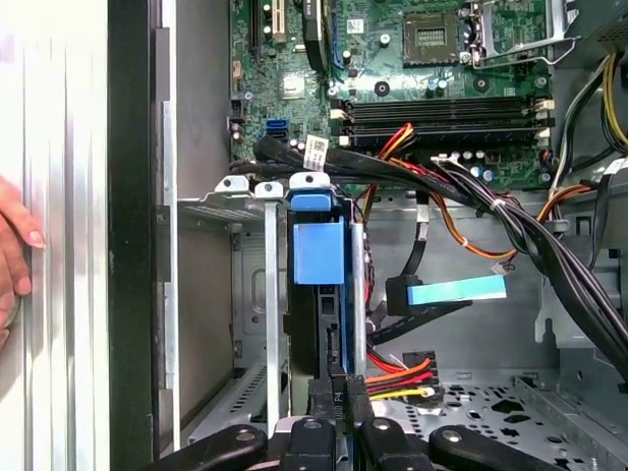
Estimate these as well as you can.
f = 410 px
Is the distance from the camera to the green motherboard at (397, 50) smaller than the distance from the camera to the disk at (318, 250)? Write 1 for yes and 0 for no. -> 0
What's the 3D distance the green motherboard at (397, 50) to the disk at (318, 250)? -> 21.3 centimeters
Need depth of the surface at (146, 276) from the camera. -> 16.2 centimeters
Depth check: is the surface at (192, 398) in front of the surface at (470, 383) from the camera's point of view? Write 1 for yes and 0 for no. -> 1
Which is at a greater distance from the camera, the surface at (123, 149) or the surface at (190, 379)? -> the surface at (190, 379)
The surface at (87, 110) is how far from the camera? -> 35.1 centimeters
